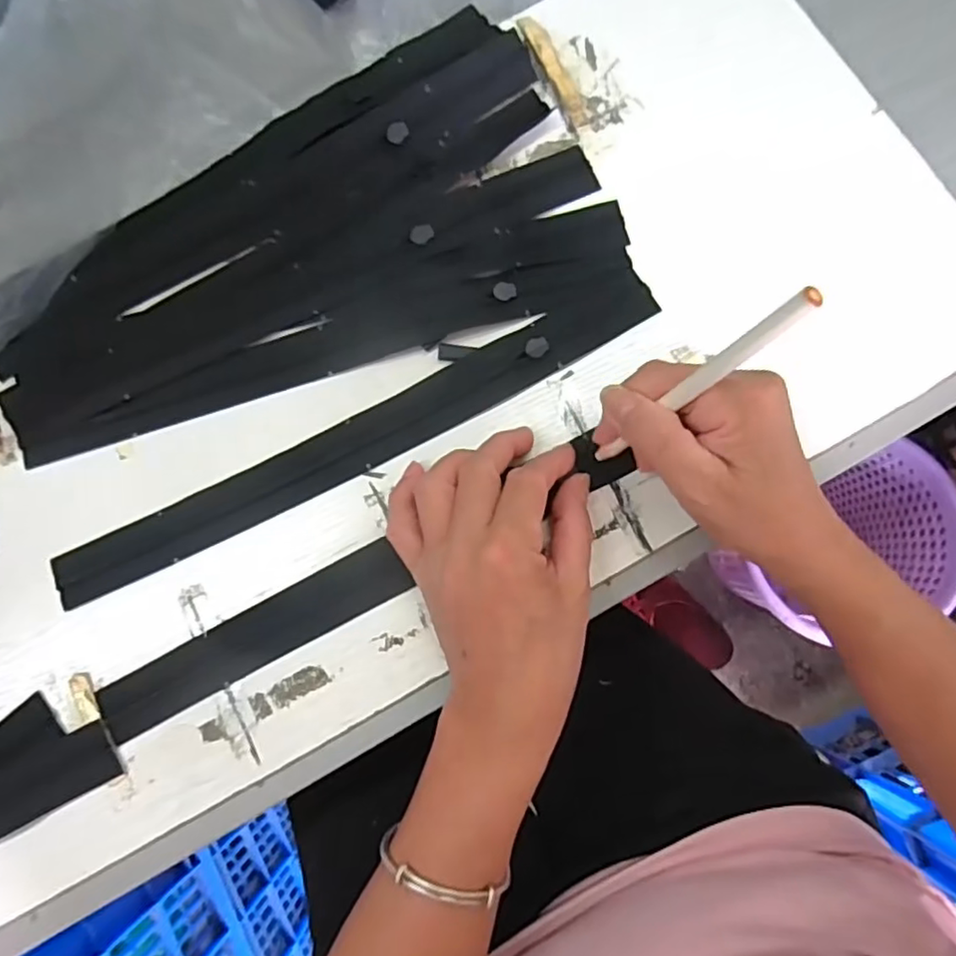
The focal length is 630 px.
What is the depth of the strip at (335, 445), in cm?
34.2
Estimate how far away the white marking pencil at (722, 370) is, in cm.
27.0
